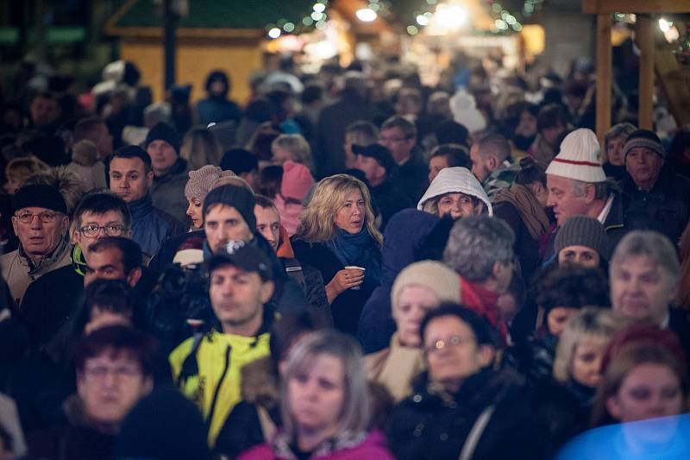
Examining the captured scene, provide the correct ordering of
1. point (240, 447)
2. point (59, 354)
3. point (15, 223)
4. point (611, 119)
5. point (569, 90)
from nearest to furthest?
point (240, 447) < point (59, 354) < point (15, 223) < point (611, 119) < point (569, 90)

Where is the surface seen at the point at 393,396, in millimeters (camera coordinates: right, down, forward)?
(204, 698, 12180)

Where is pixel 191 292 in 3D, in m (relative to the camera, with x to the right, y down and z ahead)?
(-0.76, 0.30, 14.24)

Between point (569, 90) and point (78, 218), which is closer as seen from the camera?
point (78, 218)

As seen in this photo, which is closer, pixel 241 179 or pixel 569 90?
pixel 241 179

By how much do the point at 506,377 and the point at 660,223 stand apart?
23.9 feet

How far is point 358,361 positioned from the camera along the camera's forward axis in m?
11.0

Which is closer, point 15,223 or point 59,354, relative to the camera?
point 59,354

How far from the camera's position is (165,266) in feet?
51.6

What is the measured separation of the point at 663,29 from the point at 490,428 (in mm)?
15217

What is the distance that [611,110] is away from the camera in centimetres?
2909

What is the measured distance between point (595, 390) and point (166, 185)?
419 inches

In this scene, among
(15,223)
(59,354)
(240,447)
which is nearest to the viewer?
(240,447)

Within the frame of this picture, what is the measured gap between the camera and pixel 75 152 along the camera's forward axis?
23797 millimetres

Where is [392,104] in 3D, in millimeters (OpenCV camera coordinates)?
(591, -1545, 35875)

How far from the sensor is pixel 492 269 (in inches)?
550

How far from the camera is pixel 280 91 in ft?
109

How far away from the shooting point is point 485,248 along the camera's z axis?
46.0ft

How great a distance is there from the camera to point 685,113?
2456cm

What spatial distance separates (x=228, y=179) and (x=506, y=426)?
5575 millimetres

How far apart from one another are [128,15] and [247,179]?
124 feet

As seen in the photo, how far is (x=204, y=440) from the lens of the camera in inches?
446

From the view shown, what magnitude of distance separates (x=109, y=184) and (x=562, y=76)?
91.3 feet
